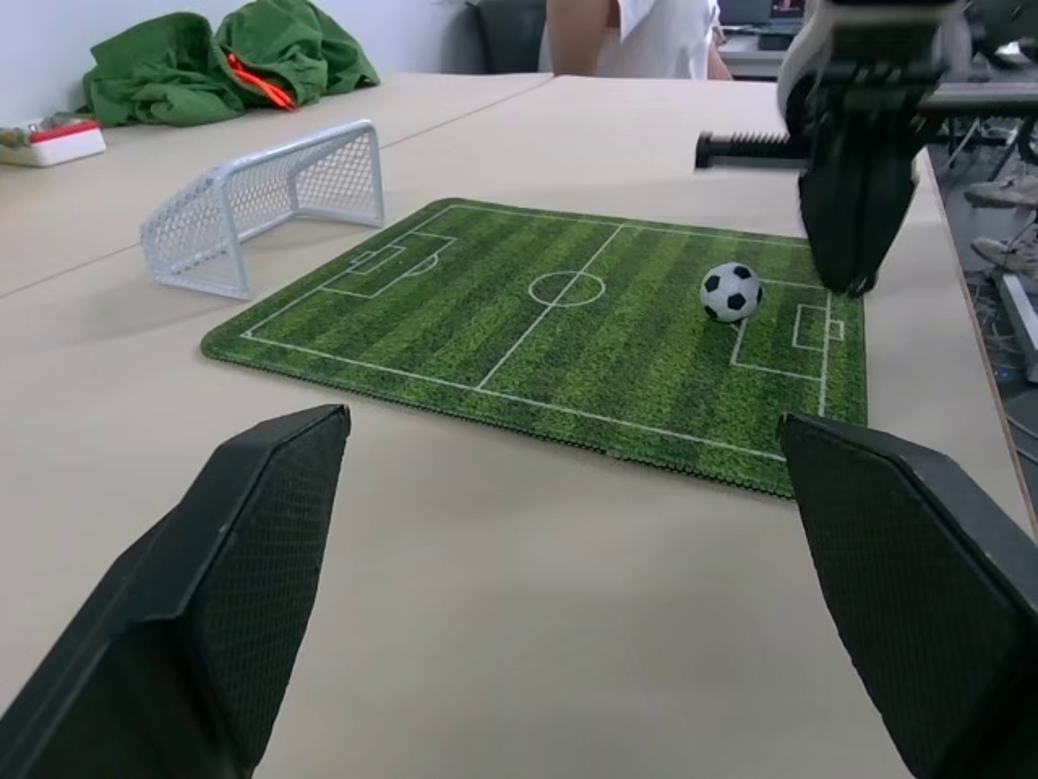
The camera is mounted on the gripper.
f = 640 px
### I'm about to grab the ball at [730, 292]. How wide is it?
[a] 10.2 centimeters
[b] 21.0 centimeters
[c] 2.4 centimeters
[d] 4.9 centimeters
c

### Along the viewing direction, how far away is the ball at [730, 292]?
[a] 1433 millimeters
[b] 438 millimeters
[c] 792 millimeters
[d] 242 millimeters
d

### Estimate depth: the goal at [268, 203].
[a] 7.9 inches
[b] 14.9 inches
b

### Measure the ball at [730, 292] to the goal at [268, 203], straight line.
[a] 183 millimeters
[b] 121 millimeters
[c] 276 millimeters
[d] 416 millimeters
c

